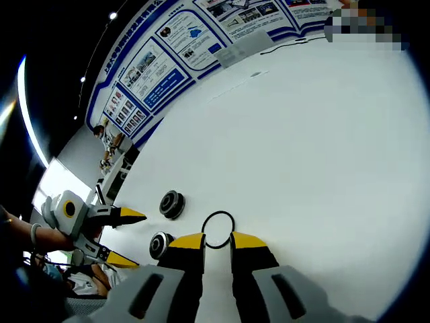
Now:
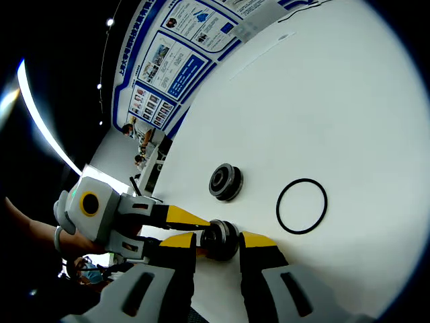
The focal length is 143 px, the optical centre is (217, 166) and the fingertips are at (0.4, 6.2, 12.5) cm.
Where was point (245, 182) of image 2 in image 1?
[186, 206]
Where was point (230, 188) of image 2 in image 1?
[174, 210]
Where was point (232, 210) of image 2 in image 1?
[174, 226]
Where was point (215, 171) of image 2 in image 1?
[165, 195]
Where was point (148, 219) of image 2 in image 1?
[107, 218]
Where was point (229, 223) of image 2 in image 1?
[170, 236]
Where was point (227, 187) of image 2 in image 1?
[171, 209]
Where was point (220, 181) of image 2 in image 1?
[167, 203]
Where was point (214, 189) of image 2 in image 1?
[163, 209]
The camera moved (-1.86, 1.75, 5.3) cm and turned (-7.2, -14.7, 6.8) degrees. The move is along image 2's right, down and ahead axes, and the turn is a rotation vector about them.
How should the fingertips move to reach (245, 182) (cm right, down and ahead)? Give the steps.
In image 1: (186, 206)
Lens distortion: too large to triangulate
Depth by eye ~ 15.6 cm
Right of the camera = (x - centre x) * depth / focal length = (245 - 217) * 15.6 / 143 = 3.1 cm
Down from the camera = (y - centre y) * depth / focal length = (182 - 166) * 15.6 / 143 = 1.7 cm
From the fingertips = (right, down, depth) - fingertips = (3.1, 1.7, 15.6) - (0.4, 6.2, 12.5) = (2.7, -4.5, 3.1) cm
Between the fingers? no
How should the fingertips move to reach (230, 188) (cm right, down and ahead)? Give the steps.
In image 1: (174, 210)
Lens distortion: too large to triangulate
Depth by eye ~ 15.0 cm
Right of the camera = (x - centre x) * depth / focal length = (230 - 217) * 15.0 / 143 = 1.4 cm
Down from the camera = (y - centre y) * depth / focal length = (188 - 166) * 15.0 / 143 = 2.3 cm
From the fingertips = (right, down, depth) - fingertips = (1.4, 2.3, 15.0) - (0.4, 6.2, 12.5) = (1.0, -3.9, 2.5) cm
Between the fingers? no
